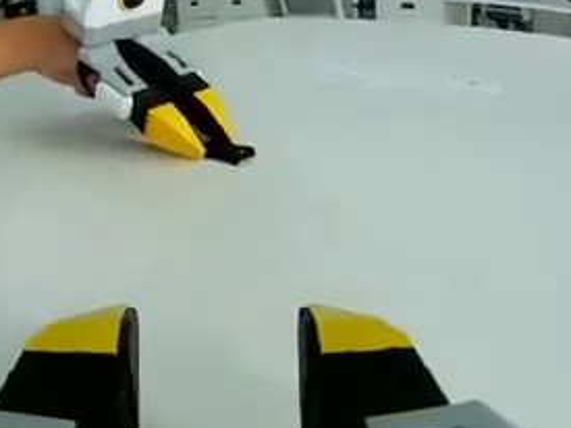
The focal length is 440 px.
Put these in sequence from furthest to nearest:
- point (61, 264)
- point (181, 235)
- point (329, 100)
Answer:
point (329, 100) > point (181, 235) > point (61, 264)

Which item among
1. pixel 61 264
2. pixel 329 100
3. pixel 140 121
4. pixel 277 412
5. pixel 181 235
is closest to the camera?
pixel 277 412

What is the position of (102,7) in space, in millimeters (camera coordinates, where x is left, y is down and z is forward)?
(138, -155, 287)

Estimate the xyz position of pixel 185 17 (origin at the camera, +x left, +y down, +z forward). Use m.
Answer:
(0.716, -1.429, 2.934)

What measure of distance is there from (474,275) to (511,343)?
0.145 ft

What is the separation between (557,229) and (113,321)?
0.220 meters

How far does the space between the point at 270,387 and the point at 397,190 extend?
0.505ft

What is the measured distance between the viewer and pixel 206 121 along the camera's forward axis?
0.322m

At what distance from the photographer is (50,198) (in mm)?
256

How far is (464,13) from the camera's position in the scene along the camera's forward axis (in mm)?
2341

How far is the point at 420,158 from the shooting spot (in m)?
0.296

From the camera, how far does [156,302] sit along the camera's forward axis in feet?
0.590

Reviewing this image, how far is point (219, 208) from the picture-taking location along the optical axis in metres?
0.248

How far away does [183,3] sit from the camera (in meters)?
2.909

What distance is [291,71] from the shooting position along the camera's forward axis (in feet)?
1.749

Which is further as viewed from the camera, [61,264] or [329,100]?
[329,100]

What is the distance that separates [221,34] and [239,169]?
67.8cm

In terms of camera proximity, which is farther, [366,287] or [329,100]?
[329,100]

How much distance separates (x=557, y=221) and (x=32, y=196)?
1.062ft

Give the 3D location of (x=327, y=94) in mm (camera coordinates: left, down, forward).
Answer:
(-44, -121, 439)

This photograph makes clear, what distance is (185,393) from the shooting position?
14.0cm

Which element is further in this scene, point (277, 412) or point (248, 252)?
point (248, 252)

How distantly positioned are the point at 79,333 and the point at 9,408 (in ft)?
0.095
